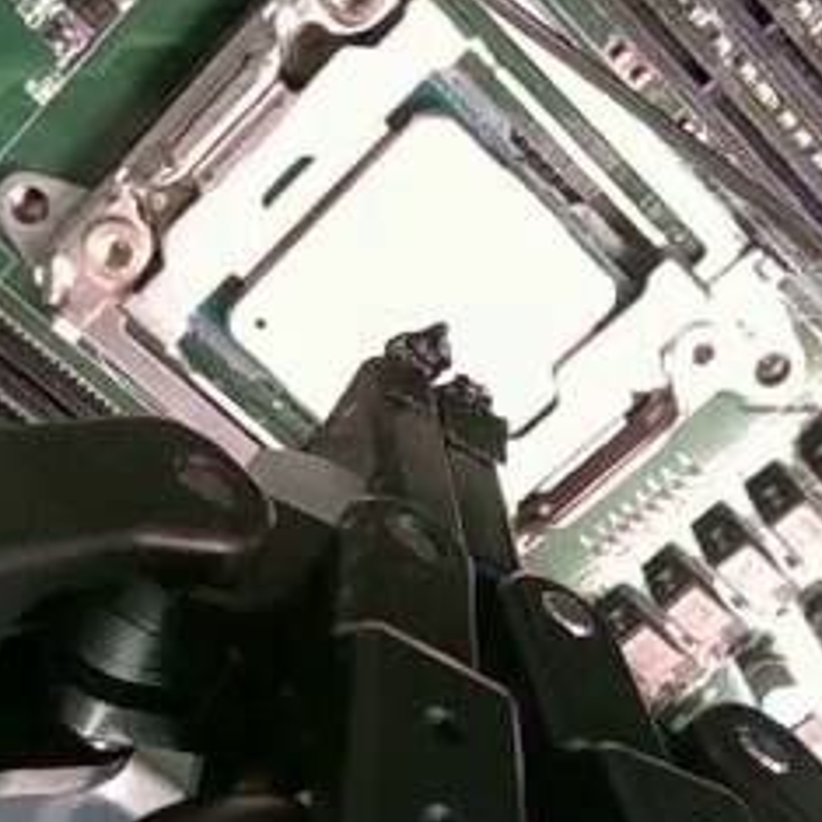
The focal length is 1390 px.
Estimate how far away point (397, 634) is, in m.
0.103
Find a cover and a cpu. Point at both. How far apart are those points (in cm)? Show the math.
Cover: pixel (232, 103), depth ≈ 17.8 cm
Cpu: pixel (407, 250), depth ≈ 18.6 cm
Offset in the image plane ≈ 2.9 cm
Depth offset = 18.6 - 17.8 = 0.8 cm
Straight-line distance = sqrt(offset in the image plane^2 + depth offset^2) = sqrt(2.9^2 + 0.8^2) = 3.0 cm
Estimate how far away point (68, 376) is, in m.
0.202
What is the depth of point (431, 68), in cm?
17.6
